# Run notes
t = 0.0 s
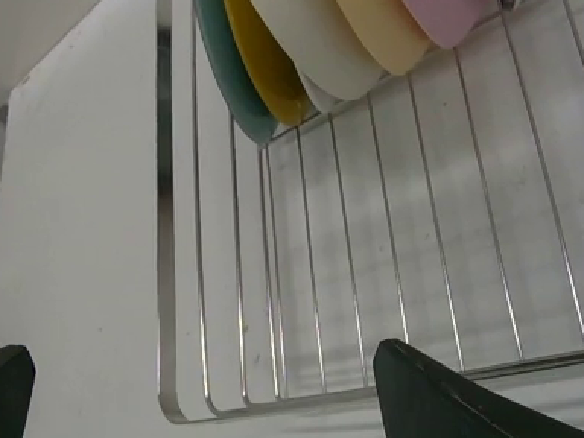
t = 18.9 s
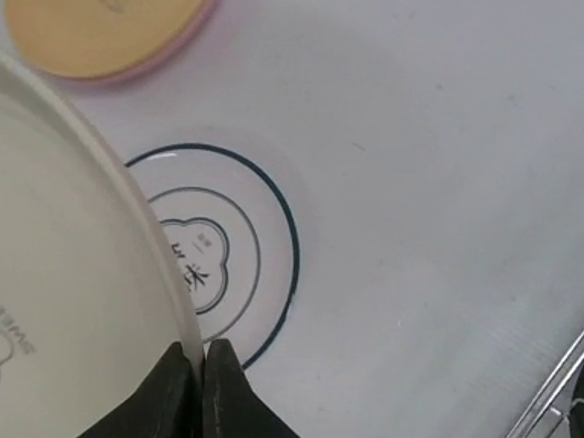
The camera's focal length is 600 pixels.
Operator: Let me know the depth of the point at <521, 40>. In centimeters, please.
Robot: 41.4
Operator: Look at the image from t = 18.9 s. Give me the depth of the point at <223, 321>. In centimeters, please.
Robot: 40.2
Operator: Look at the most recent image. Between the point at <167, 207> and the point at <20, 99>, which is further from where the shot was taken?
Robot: point at <167, 207>
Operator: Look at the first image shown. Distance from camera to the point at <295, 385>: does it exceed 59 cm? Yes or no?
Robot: No.
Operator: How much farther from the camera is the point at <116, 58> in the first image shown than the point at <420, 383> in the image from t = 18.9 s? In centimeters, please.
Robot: 33.9
